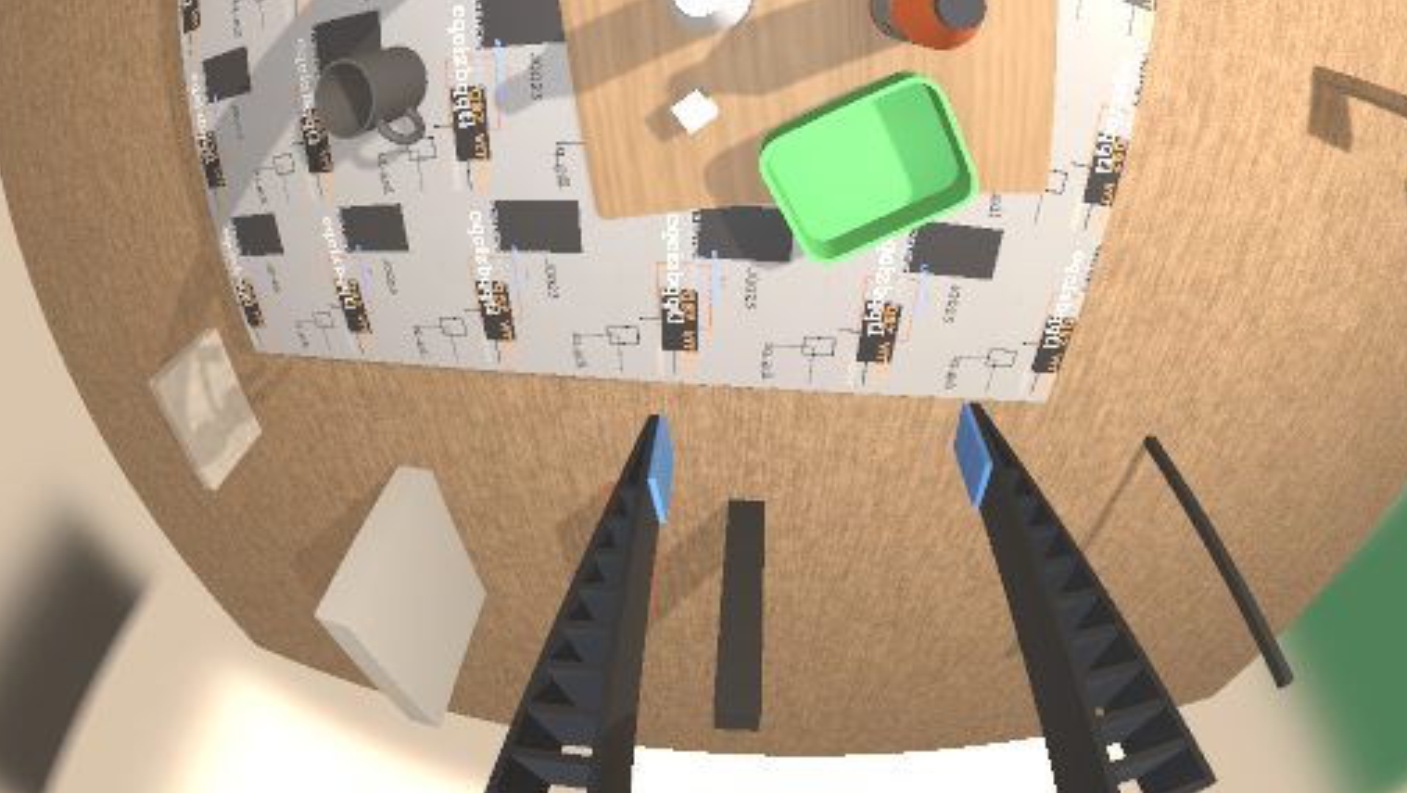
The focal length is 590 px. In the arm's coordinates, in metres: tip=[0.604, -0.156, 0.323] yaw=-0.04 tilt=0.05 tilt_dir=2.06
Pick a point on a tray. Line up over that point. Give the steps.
Tray: at (868, 168)
Spot straight below the gripper: (788, 121)
Offset right in the image ≈ 0.074 m
Offset up in the image ≈ -0.044 m
Image right, in the arm's axes = (cos(yaw), sin(yaw)) = (cos(-0.04), sin(-0.04)) = (0.999, -0.040)
Image up, in the arm's axes = (-sin(yaw), cos(yaw)) = (0.040, 0.999)
Move = offset right * image right + offset up * image up = 0.074 * (0.999, -0.040) + (-0.044) * (0.040, 0.999) = (0.072, -0.047) m
Goal = tip + move = (0.604, -0.156) + (0.072, -0.047) = (0.676, -0.203) m
Distance to move = sqrt(0.072^2 + (-0.047)^2) = 0.086 m
Already lined up (within 0.02 m)? 0.086 >= 0.02, so no
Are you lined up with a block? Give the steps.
Block: at (696, 109)
Spot straight below the gripper: (788, 121)
Offset right in the image ≈ -0.077 m
Offset up in the image ≈ 0.018 m
Image right, in the arm's axes = (cos(yaw), sin(yaw)) = (cos(-0.04), sin(-0.04)) = (0.999, -0.040)
Image up, in the arm's axes = (-sin(yaw), cos(yaw)) = (0.040, 0.999)
Move = offset right * image right + offset up * image up = -0.077 * (0.999, -0.040) + 0.018 * (0.040, 0.999) = (-0.076, 0.021) m
Goal = tip + move = (0.604, -0.156) + (-0.076, 0.021) = (0.528, -0.135) m
Distance to move = sqrt((-0.076)^2 + 0.021^2) = 0.079 m
Lined up (within 0.02 m)? 0.079 >= 0.02, so no
